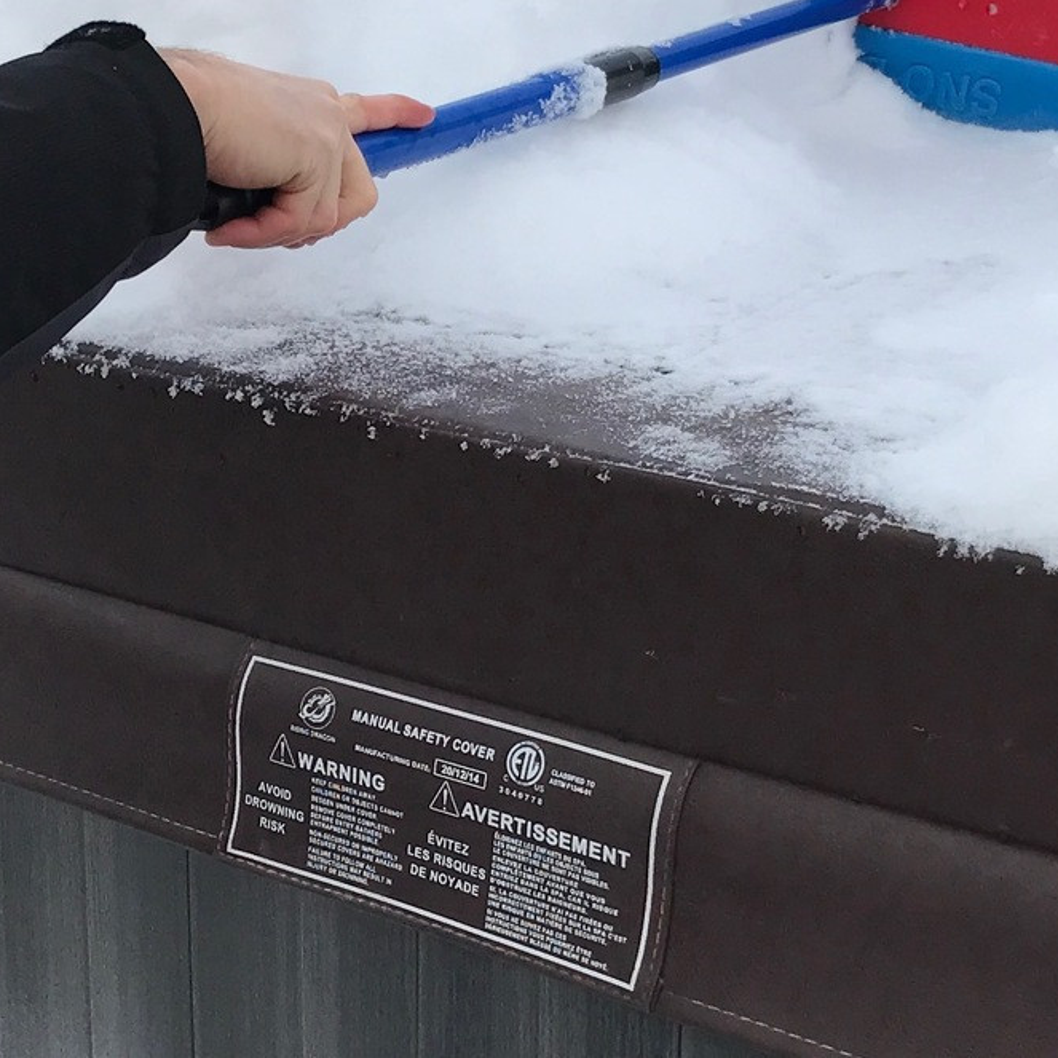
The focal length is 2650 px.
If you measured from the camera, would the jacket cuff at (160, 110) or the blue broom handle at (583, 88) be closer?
The jacket cuff.
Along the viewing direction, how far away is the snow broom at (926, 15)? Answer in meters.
2.042 m.
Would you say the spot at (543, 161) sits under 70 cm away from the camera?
No.
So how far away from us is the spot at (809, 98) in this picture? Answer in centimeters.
200.5 cm.
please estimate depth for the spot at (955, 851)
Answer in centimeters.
136.2 cm.
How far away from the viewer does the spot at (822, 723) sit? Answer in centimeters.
136.9 cm.
